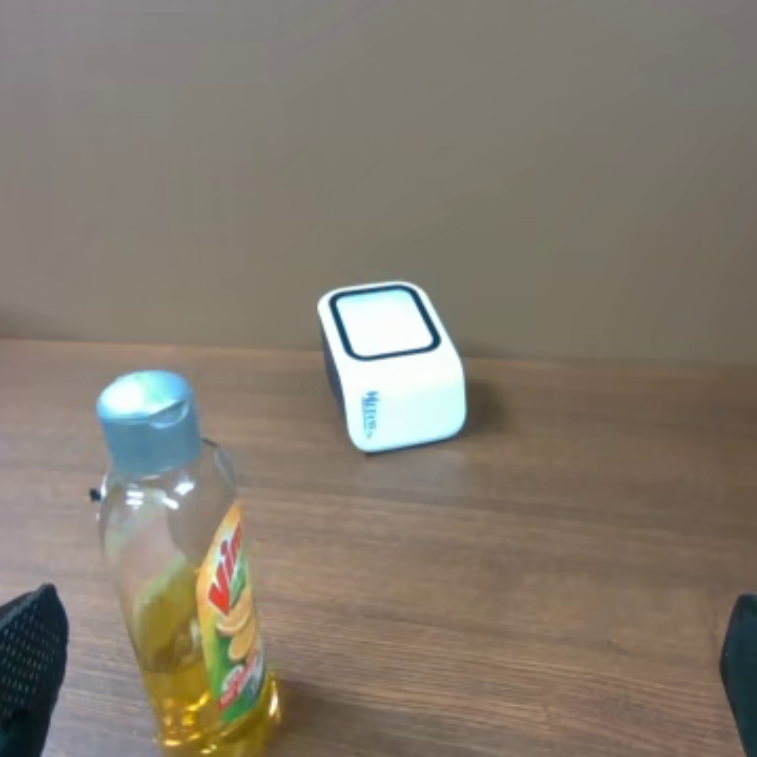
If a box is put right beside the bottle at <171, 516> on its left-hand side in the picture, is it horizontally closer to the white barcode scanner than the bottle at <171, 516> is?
no
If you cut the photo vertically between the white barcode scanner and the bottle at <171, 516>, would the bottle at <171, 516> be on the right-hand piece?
no
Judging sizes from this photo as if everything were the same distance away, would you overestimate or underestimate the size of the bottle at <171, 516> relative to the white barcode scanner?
overestimate
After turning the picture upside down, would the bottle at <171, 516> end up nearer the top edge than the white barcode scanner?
yes
